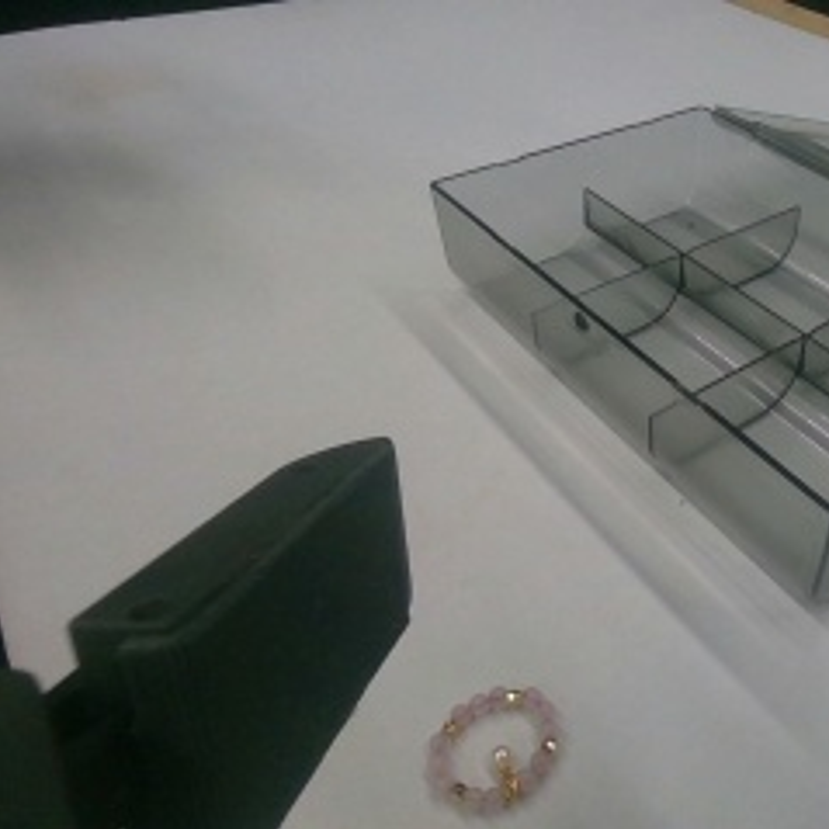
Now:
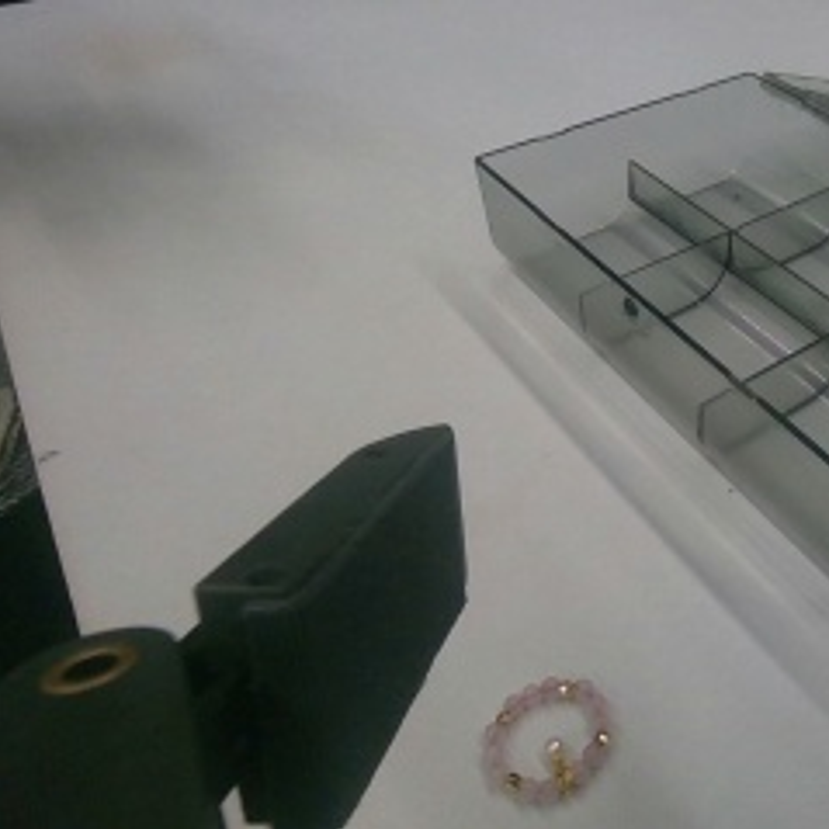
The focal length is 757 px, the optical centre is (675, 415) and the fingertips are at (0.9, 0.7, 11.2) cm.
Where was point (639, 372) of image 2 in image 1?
[594, 391]
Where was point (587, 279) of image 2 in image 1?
[542, 299]
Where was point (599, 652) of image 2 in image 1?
[548, 661]
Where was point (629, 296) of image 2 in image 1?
[579, 311]
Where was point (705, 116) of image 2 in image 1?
[658, 146]
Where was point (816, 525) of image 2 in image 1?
[764, 531]
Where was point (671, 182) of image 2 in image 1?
[627, 210]
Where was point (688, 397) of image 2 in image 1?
[640, 411]
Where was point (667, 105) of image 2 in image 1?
[620, 136]
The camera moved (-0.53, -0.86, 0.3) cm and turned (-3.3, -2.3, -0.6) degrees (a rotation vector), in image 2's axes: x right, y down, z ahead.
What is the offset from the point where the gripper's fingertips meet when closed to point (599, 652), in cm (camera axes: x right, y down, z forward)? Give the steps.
Same point in image 1: (548, 661)
Lens distortion: small
Without the rotation = (548, 661) rotated by (3.3, 2.3, 0.6) degrees = (579, 611)
Disparity in y = 611 - 652 = -41 px
Pixels from centre = 611 - 415 = 196 px
Depth = (focal length · move down - pixels from centre · move ahead) / disparity = (757 · (-0.86) - 196 · 0.3) / (-41) = (-651.02 - 58.8) / (-41) = -709.82 / (-41) = 17.3 cm
Right of the camera = (x - centre x) · depth / focal length = (599 - 675) · 17.3 / 757 = -1.7 cm
Down from the camera = (y - centre y) · depth / focal length = (652 - 415) · 17.3 / 757 = 5.4 cm
From the fingertips = (right, down, depth) - fingertips = (-1.7, 5.4, 17.3) - (0.9, 0.7, 11.2) = (-2.6, 4.7, 6.1) cm
Would the fingertips close on that exact spot? no
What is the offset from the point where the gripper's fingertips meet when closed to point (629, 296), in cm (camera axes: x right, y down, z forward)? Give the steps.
Same point in image 1: (579, 311)
Lens distortion: small
Without the rotation = (579, 311) rotated by (3.3, 2.3, 0.6) degrees = (610, 266)
Disparity in y = 266 - 296 = -30 px
Pixels from centre = 266 - 415 = -149 px
Depth = (focal length · move down - pixels from centre · move ahead) / disparity = (757 · (-0.86) - (-149) · 0.3) / (-30) = (-651.02 - (-44.7)) / (-30) = -606.32 / (-30) = 20.2 cm
Right of the camera = (x - centre x) · depth / focal length = (629 - 675) · 20.2 / 757 = -1.2 cm
Down from the camera = (y - centre y) · depth / focal length = (296 - 415) · 20.2 / 757 = -3.2 cm
From the fingertips = (right, down, depth) - fingertips = (-1.2, -3.2, 20.2) - (0.9, 0.7, 11.2) = (-2.1, -3.9, 9.0) cm
Would the fingertips close on that exact spot? no
